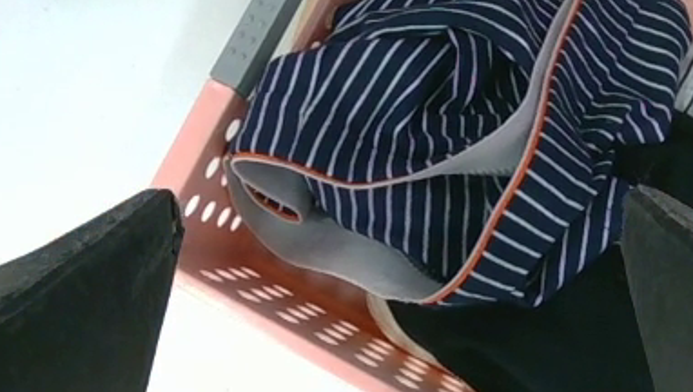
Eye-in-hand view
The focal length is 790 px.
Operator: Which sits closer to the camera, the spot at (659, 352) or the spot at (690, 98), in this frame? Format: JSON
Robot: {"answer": "spot at (659, 352)"}
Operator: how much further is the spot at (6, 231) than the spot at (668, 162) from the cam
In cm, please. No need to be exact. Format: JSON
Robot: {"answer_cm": 10}
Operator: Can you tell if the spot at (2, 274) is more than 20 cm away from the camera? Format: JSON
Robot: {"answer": false}
